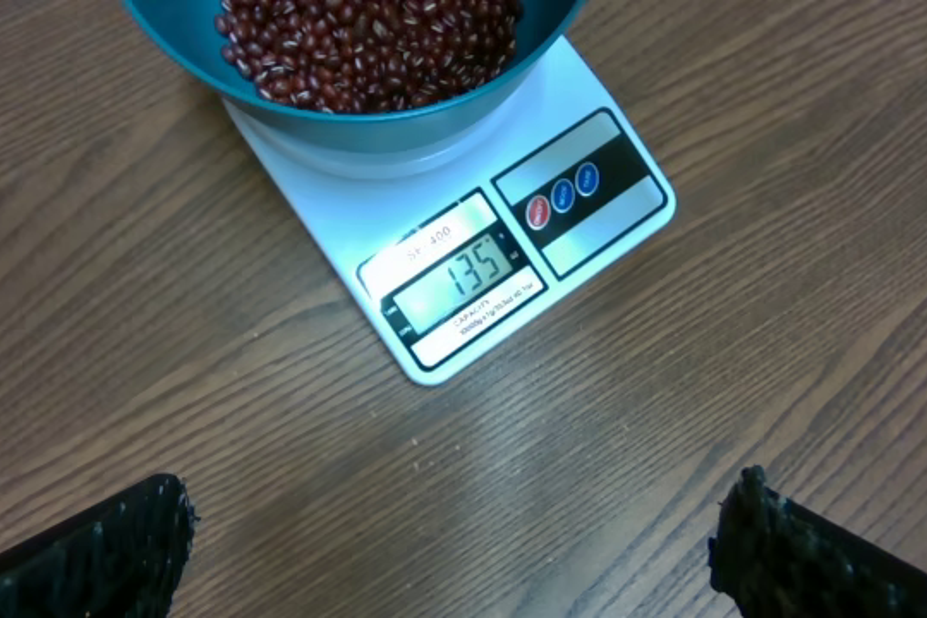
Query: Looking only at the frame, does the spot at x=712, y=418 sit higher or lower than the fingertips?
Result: Higher.
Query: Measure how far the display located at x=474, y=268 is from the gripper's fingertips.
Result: 16.2 cm.
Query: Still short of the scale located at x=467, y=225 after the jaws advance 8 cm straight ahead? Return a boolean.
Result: True
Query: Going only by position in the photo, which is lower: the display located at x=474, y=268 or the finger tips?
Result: The finger tips.
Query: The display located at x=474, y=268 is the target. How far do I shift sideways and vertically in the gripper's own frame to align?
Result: 0.5 cm to the right; 2.0 cm down.
